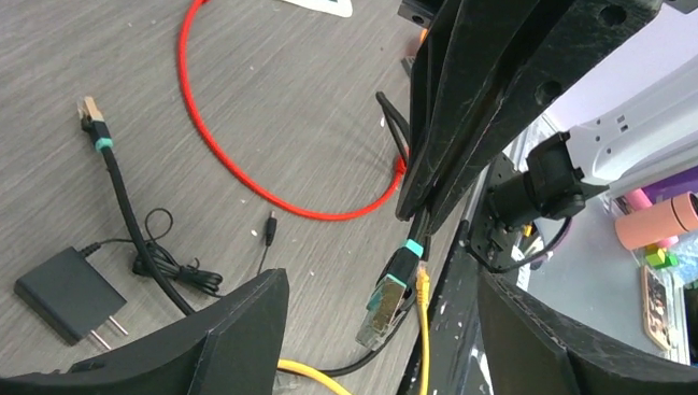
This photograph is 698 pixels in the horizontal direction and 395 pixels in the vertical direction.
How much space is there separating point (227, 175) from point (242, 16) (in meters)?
0.187

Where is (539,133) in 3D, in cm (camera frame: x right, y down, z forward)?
(33.1, -11.0, 78.4)

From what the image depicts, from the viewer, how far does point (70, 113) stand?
0.355 meters

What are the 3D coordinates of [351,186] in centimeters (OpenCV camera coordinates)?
(0.4, -1.1, 48.8)

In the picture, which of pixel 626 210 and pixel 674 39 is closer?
pixel 674 39

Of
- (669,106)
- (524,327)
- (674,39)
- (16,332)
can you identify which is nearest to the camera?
(524,327)

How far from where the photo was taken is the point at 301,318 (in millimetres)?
394

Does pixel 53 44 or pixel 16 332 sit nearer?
pixel 16 332

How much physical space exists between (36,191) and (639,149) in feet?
1.686

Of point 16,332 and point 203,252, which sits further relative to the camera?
point 203,252

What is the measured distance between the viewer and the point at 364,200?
1.611 feet

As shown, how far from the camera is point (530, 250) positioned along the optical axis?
0.626m

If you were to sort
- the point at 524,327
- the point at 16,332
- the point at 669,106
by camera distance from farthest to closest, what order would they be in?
the point at 669,106, the point at 16,332, the point at 524,327

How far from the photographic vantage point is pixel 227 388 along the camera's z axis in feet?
0.303

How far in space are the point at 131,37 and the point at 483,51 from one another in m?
0.351

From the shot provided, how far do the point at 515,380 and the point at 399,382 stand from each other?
0.354 m

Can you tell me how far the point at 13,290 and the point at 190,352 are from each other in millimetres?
276

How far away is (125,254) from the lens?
1.107 feet

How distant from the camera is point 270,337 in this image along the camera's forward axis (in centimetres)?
12.6

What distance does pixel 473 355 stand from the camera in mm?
485

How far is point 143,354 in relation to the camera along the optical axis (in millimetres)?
81

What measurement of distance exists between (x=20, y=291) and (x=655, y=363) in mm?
319

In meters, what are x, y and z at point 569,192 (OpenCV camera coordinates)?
(0.249, -0.006, 0.504)
